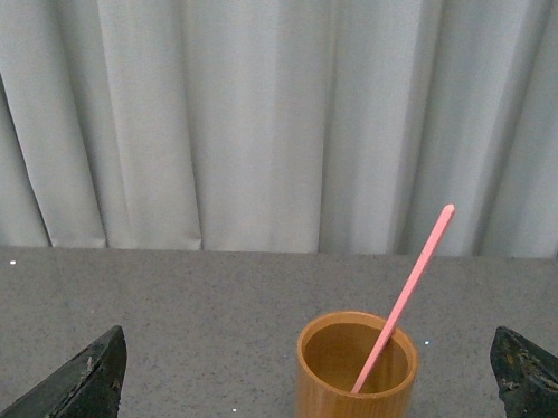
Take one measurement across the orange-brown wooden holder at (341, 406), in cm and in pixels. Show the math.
Real size ≈ 7.5 cm
Opposite edges: (297, 405), (406, 408)
Apparent size = sqrt((406 - 297)^2 + (408 - 405)^2) = 109 px
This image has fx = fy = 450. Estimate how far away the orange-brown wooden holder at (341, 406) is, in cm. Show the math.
Distance = focal length * real size / apparent size = 450 * 7.5 / 109 = 31.0 cm
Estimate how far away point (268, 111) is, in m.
0.542
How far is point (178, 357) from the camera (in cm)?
47.2
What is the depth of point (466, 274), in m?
0.601
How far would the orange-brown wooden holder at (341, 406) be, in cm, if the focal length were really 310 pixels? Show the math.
Distance = focal length * real size / apparent size = 310 * 7.5 / 109 = 21.3 cm
